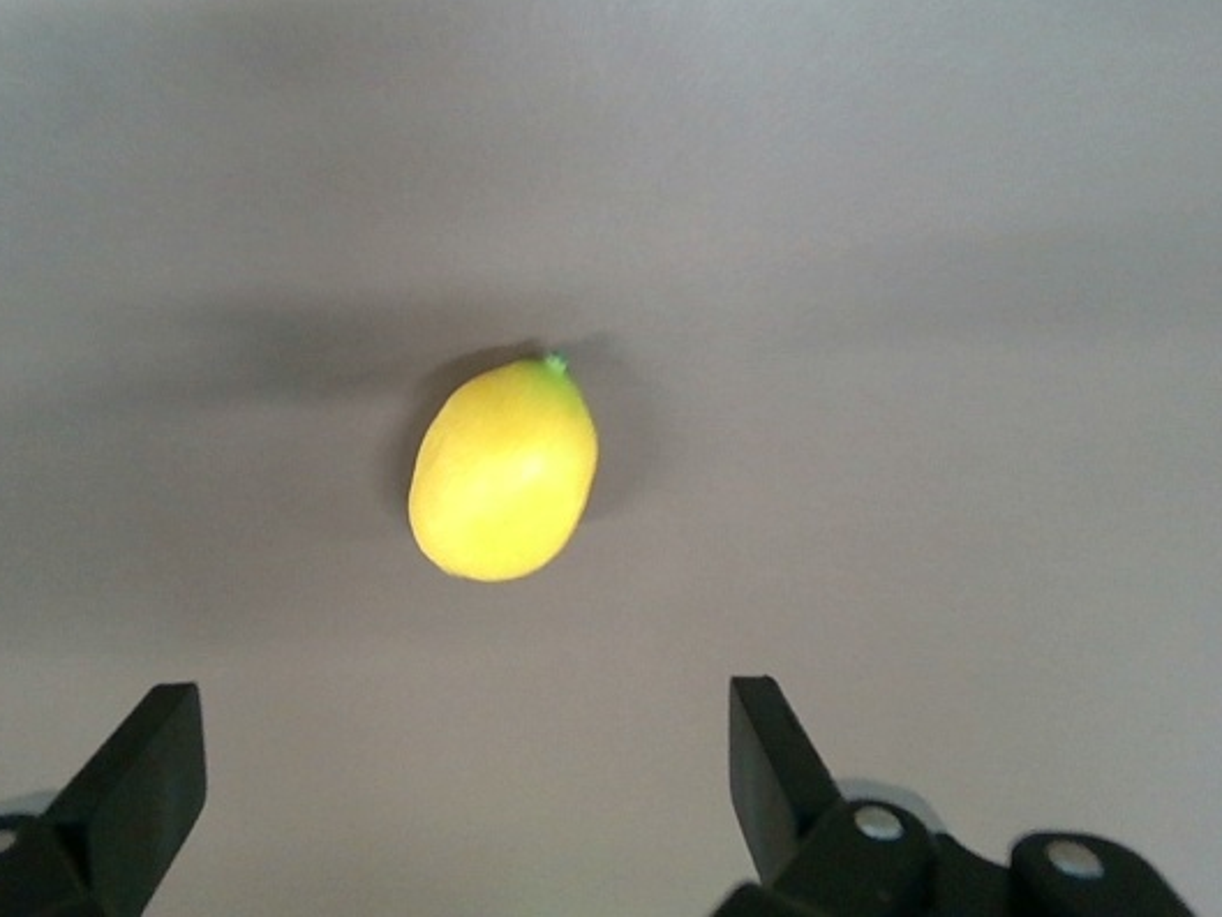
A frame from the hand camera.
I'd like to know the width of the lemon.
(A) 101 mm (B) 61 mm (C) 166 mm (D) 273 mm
B
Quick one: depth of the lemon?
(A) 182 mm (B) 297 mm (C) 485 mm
B
